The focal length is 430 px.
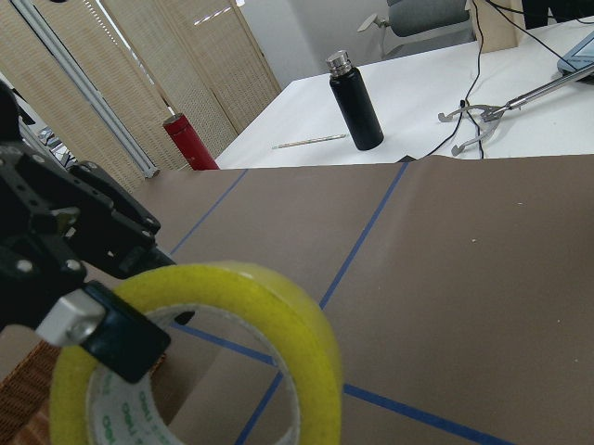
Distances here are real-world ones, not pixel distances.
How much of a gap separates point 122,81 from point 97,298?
162.7 centimetres

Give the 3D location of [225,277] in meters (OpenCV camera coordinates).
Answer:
(-0.031, 0.025, 0.188)

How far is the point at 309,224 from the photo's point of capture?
0.72 meters

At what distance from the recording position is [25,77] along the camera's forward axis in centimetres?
136.9

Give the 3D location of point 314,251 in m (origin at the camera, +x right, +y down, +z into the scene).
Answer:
(0.026, 0.048, 0.664)

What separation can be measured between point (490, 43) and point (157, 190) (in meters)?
0.95

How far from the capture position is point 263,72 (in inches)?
88.09

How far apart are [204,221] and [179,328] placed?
0.28 metres

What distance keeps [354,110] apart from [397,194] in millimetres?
358

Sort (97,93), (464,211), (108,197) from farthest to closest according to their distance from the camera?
1. (97,93)
2. (464,211)
3. (108,197)

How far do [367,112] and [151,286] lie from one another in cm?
86.0

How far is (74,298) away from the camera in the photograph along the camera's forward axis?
16.5cm

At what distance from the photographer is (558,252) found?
1.552ft

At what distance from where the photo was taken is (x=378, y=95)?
121.9 centimetres

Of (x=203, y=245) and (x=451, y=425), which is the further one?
(x=203, y=245)

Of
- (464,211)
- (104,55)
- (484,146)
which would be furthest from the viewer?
(104,55)

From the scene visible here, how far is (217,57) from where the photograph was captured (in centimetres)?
200.4

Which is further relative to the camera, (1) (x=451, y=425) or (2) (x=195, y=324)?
(2) (x=195, y=324)

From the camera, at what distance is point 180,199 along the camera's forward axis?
3.383 ft

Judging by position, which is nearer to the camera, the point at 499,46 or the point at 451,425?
the point at 451,425

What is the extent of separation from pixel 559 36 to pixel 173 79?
4.599 feet

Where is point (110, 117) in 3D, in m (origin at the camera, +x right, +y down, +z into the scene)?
(-0.485, -0.271, 1.115)

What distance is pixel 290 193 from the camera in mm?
826
